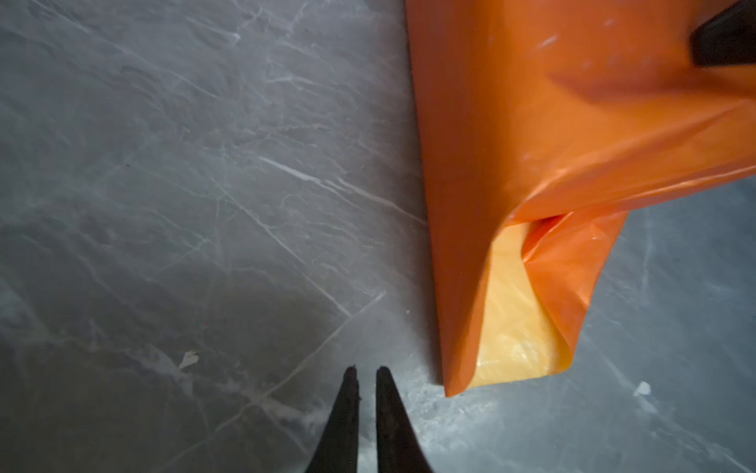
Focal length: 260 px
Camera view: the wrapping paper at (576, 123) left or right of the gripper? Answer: right
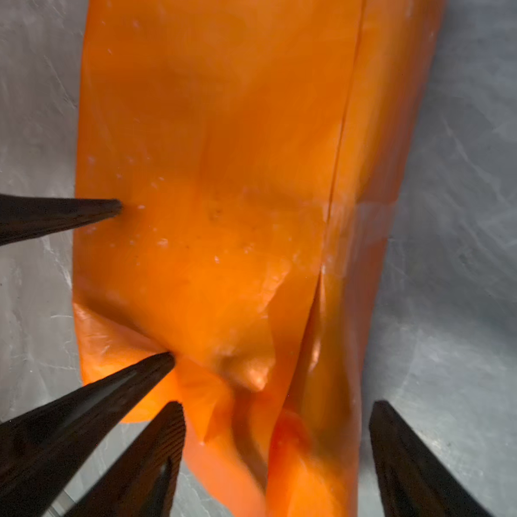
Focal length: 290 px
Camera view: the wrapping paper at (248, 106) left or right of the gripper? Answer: left
